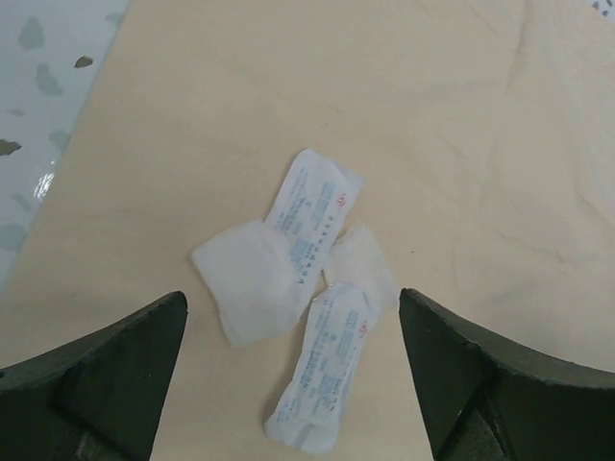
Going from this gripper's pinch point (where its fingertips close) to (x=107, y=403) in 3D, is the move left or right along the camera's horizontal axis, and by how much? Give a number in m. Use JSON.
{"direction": "left", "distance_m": 0.041}

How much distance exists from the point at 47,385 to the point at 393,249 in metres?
0.249

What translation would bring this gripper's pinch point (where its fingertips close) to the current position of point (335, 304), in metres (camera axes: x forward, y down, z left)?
(0.111, 0.025, -0.023)

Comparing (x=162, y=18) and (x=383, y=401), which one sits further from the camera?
(x=383, y=401)

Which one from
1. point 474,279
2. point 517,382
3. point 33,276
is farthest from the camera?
point 474,279

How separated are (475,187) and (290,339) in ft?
0.686

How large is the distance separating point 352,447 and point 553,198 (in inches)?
11.98

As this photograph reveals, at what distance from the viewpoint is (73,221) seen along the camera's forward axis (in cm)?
20.8

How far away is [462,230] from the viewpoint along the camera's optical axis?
0.320m

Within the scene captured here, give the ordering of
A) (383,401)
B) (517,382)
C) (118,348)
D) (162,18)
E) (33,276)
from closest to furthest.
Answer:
1. (517,382)
2. (118,348)
3. (33,276)
4. (162,18)
5. (383,401)

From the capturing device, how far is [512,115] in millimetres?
357

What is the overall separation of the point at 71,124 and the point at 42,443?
19.8 centimetres

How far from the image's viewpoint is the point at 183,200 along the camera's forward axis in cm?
23.2

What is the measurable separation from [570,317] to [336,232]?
27.6 centimetres

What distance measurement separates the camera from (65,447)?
7.3 cm

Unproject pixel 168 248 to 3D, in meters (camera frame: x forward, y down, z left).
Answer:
(0.227, 0.009, 0.088)

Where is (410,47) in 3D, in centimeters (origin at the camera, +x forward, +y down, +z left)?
(31.2, -15.6, -8.1)

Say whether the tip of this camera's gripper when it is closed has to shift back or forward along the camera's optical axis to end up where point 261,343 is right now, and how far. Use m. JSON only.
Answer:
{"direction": "forward", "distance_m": 0.096}

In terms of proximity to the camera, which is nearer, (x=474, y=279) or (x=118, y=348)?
(x=118, y=348)

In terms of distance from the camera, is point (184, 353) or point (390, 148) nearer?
point (184, 353)

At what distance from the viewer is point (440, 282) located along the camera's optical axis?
1.009 feet

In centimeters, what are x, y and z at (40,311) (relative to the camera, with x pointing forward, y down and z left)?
(19.9, 4.2, 14.7)

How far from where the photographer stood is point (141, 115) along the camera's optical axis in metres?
0.227

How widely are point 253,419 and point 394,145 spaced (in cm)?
22.3

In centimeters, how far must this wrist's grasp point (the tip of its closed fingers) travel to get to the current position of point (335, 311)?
11.5

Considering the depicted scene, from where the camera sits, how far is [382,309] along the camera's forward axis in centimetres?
28.3

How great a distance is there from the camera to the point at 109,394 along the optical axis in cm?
8.9
